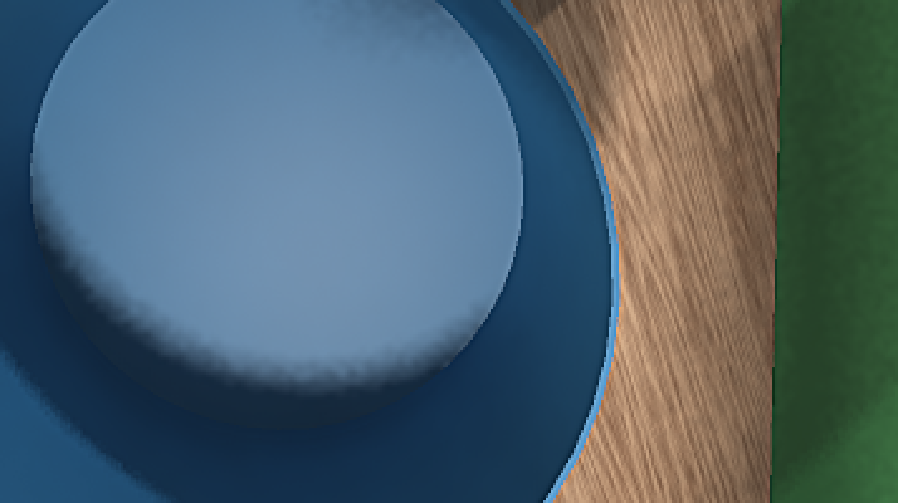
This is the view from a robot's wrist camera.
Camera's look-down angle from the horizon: 78 deg
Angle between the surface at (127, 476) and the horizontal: 87 deg
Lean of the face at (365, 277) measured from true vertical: 90 deg
